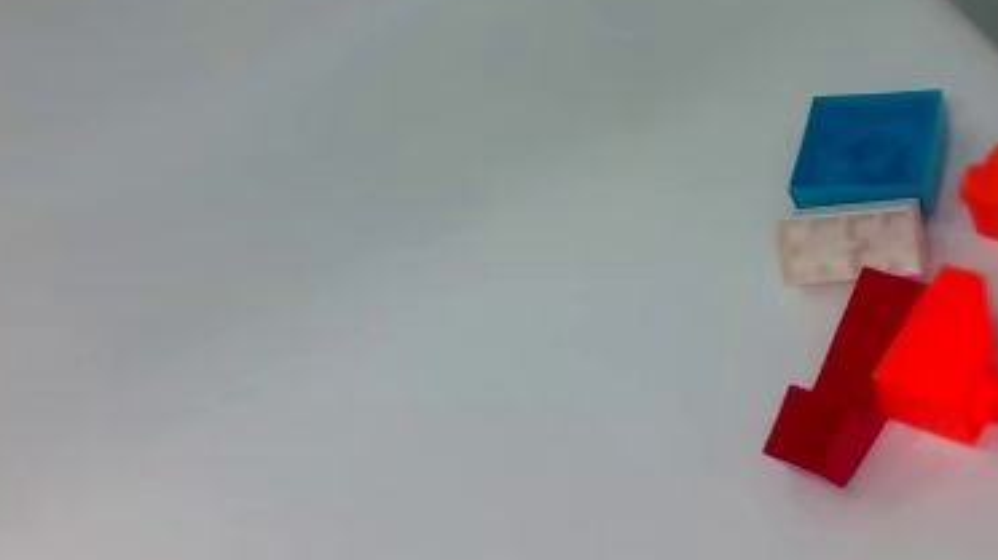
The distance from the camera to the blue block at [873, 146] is 38.2 centimetres.
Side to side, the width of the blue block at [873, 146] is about 3.3 centimetres.
